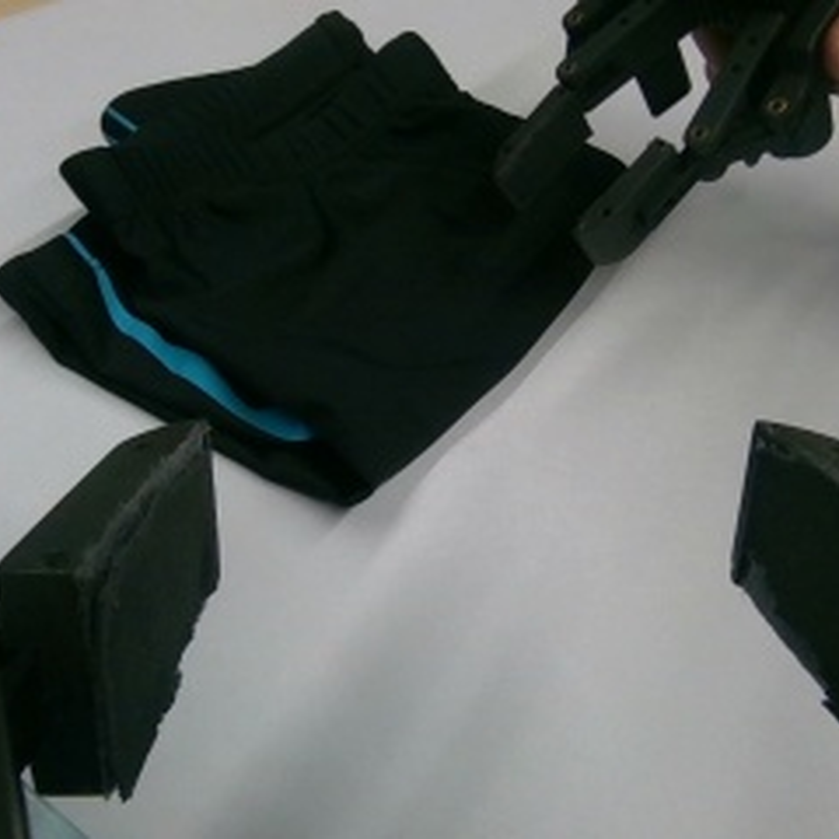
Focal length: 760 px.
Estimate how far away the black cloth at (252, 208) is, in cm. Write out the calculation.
Actual size ≈ 18.6 cm
Edges: (105, 117), (509, 367)
Size in pixels = sqrt((509 - 105)^2 + (367 - 117)^2) = 475 px
Distance from the camera = focal length * actual size / size in pixels = 760 * 18.6 / 475 = 29.8 cm
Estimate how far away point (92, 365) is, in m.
0.244
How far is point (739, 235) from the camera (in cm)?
36.0
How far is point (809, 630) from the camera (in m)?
0.086
